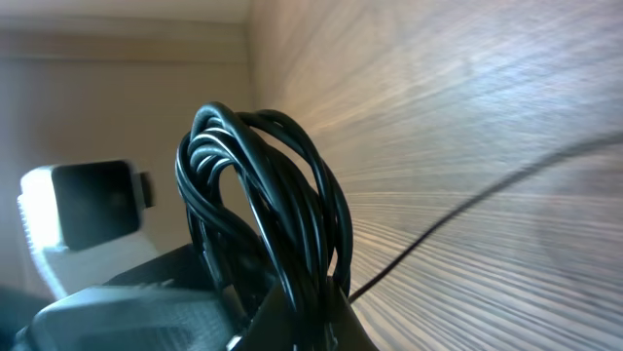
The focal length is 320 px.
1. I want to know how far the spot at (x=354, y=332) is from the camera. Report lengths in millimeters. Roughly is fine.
~61mm
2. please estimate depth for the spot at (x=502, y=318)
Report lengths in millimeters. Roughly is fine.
~214mm
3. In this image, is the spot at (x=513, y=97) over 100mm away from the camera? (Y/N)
Y
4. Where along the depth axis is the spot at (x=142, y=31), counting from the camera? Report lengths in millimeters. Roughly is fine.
~787mm
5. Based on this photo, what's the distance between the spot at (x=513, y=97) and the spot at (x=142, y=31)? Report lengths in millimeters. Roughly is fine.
~865mm
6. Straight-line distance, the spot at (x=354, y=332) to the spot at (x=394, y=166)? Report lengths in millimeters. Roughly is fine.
~260mm
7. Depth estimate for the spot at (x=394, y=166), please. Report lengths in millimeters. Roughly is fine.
~307mm
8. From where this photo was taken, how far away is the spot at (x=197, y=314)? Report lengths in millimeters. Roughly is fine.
~102mm
